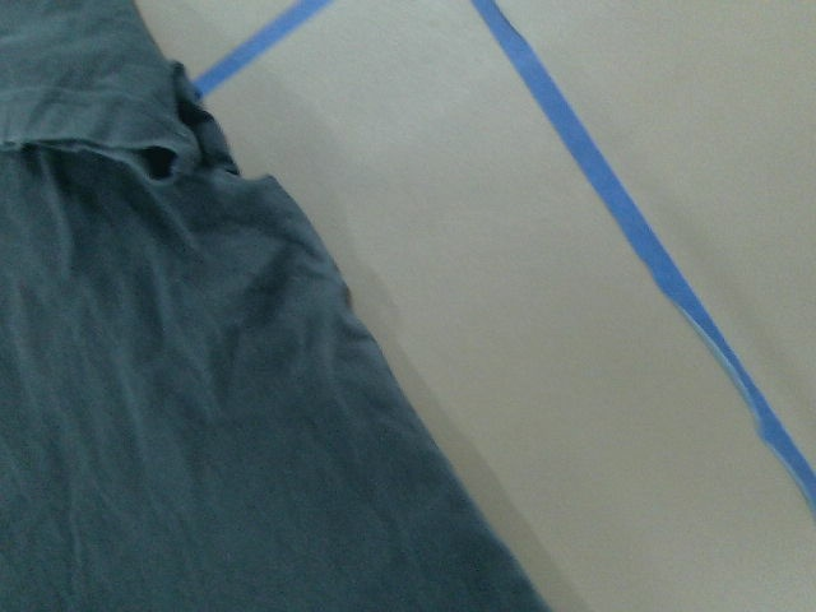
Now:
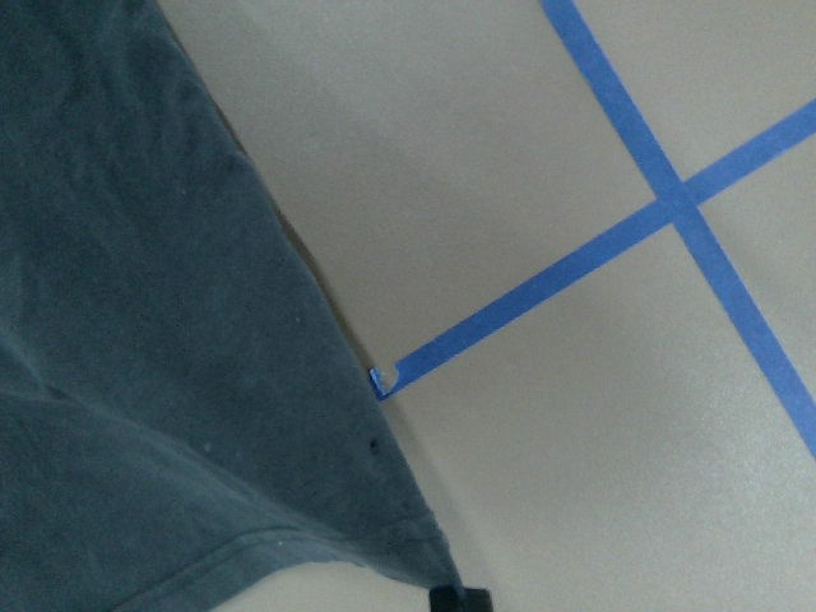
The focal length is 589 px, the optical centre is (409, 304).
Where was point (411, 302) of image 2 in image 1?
out of view
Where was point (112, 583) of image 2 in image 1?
out of view
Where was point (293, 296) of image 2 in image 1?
out of view
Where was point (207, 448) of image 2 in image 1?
out of view
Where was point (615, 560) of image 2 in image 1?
out of view
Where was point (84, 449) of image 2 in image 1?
out of view
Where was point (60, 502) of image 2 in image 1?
out of view
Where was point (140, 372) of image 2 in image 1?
out of view
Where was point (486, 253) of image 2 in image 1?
out of view
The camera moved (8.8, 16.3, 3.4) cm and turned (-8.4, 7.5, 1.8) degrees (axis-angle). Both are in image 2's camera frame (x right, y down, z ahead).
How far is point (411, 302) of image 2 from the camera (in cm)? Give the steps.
Match in image 1: out of view, so can't triangulate
Estimated depth ≈ 22.2 cm
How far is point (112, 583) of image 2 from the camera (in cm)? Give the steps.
Match in image 1: out of view, so can't triangulate
Estimated depth ≈ 23.7 cm
